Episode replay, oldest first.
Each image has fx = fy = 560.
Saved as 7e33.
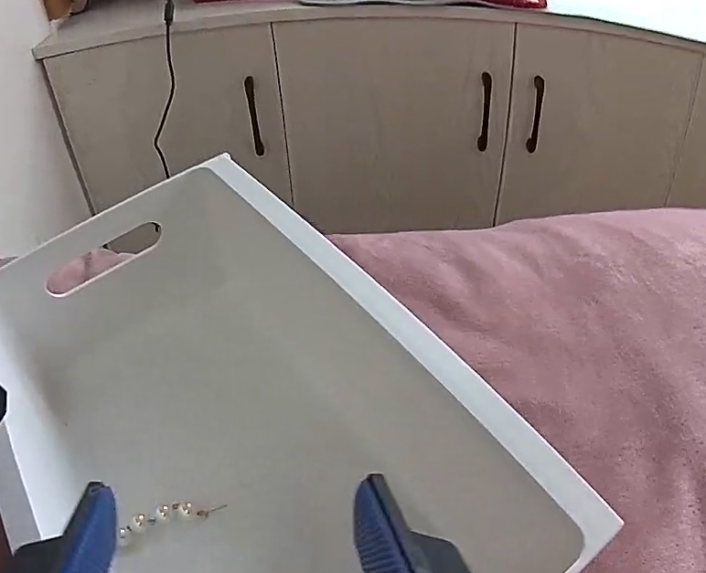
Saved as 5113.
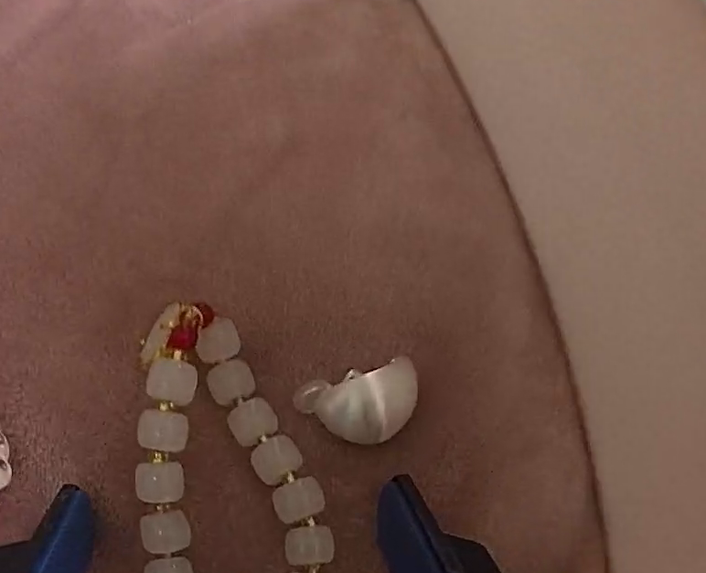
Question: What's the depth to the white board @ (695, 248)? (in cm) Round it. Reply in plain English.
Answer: The white board @ (695, 248) sits about 9 cm away.

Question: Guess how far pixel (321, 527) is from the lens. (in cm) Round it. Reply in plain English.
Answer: Close to 11 cm.

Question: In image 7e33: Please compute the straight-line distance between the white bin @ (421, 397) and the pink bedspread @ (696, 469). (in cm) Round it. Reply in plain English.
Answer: Looks like 18 cm.

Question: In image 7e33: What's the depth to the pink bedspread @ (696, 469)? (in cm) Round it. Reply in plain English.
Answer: 26 cm from the camera.

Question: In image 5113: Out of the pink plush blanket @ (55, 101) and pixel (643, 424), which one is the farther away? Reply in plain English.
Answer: The farther one is the pink plush blanket @ (55, 101).

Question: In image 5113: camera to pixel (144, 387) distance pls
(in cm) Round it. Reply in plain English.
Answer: Close to 12 cm.

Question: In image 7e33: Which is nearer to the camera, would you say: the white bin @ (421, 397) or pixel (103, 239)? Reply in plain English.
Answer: The white bin @ (421, 397) sits closer.

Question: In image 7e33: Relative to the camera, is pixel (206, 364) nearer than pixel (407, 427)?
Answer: No

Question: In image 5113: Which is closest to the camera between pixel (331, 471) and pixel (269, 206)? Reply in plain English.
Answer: Pixel (331, 471), it seems.

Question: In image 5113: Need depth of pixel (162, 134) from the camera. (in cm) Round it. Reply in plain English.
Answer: It's 15 cm away.

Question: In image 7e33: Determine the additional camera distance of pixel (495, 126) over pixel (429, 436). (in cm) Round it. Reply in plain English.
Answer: Looks like 62 cm.

